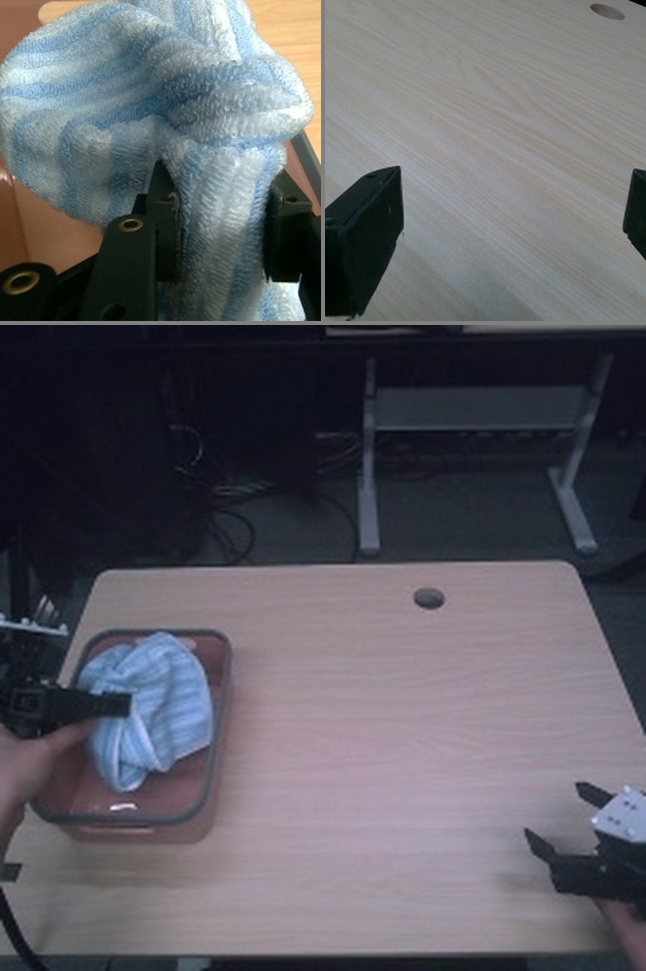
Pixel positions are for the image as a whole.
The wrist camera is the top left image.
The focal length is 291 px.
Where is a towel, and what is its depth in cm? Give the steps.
Pixel: (174, 113)
Endpoints: (6, 160), (285, 160)
Apparent size = 285 - 6 = 279 px
Actual size ≈ 9.2 cm
Depth = focal length × actual size / apparent size = 291 × 9.2 / 279 = 9.6 cm
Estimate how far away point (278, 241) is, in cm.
7.5
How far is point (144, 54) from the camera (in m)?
0.095
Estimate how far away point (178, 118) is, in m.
0.088
